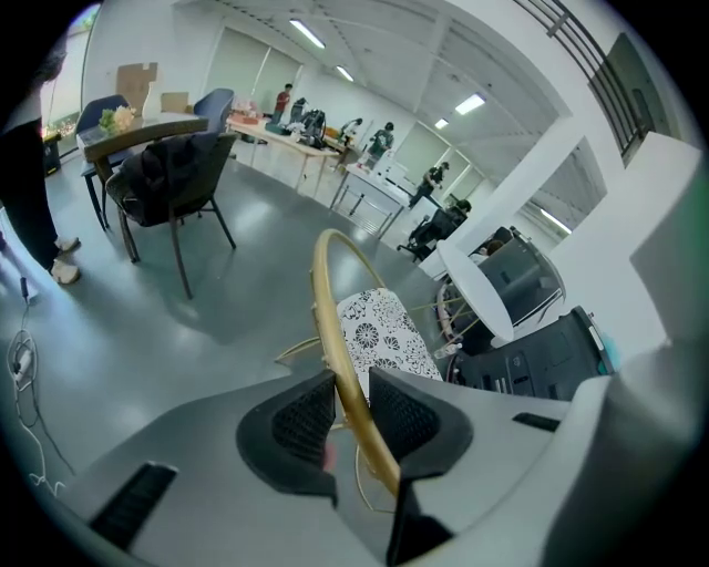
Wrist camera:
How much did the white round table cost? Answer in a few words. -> Can't tell from the photo.
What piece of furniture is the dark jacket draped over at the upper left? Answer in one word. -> Chair
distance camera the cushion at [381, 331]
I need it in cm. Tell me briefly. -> About 41.8 cm.
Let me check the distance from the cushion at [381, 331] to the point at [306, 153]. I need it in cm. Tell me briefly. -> 179.2 cm
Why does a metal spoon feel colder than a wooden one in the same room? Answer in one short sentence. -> Metal conducts heat away from your hand faster than wood does.
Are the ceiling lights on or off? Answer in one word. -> On
